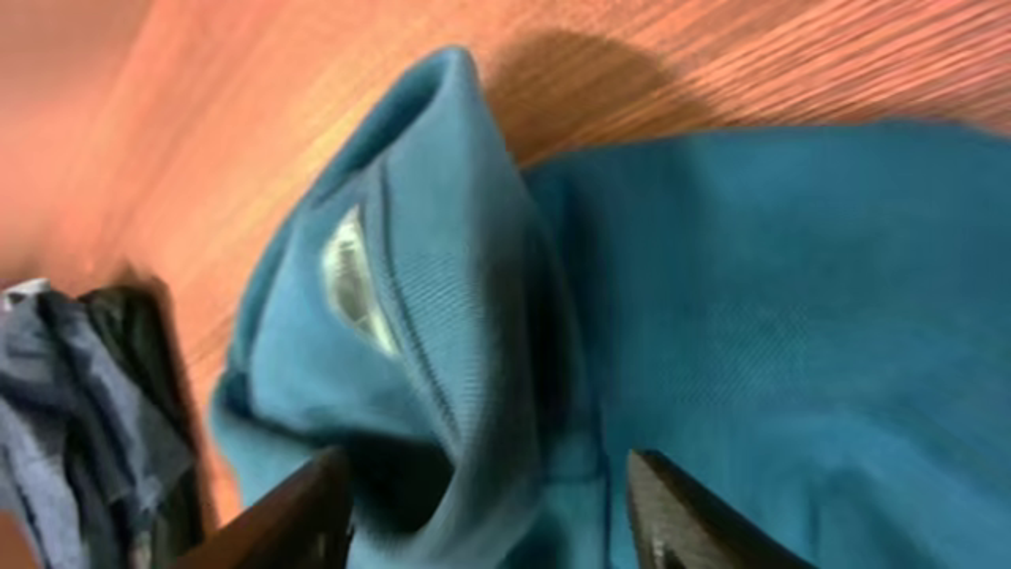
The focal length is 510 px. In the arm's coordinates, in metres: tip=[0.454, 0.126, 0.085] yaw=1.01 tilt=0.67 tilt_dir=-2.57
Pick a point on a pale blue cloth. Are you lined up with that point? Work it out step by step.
Pale blue cloth: pixel (717, 297)
Spot straight below the gripper: (651, 361)
Gap right in the image ≈ 0.018 m
Gap up in the image ≈ 0.022 m
Image right, in the arm's axes = (cos(yaw), sin(yaw)) = (cos(1.01), sin(1.01)) = (0.532, 0.847)
Image up, in the arm's axes = (-sin(yaw), cos(yaw)) = (-0.847, 0.532)
Move = gap right · image right + gap up · image up = 0.018 · (0.532, 0.847) + 0.022 · (-0.847, 0.532) = (-0.009, 0.027) m
Goal = tip + move = (0.454, 0.126) + (-0.009, 0.027) = (0.445, 0.153) m
Distance to move = √((-0.009)² + 0.027²) = 0.028 m
Lined up (within 0.02 m)? 0.028 ≥ 0.02, so no
